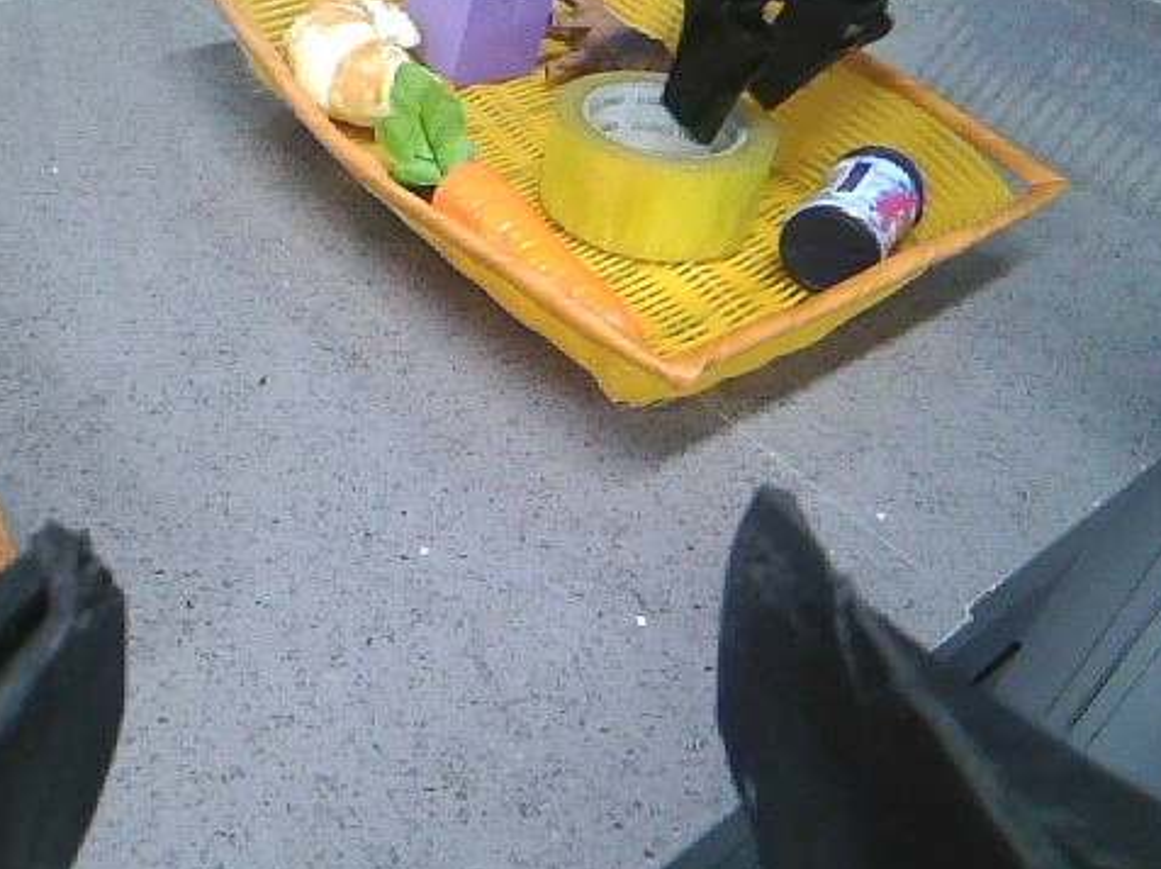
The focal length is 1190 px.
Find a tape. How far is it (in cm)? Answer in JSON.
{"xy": [629, 181], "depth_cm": 55.1}
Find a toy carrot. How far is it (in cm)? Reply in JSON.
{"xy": [424, 135], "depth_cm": 57.2}
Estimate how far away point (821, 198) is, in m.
0.551
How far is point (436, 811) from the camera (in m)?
0.354
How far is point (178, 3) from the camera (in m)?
0.760
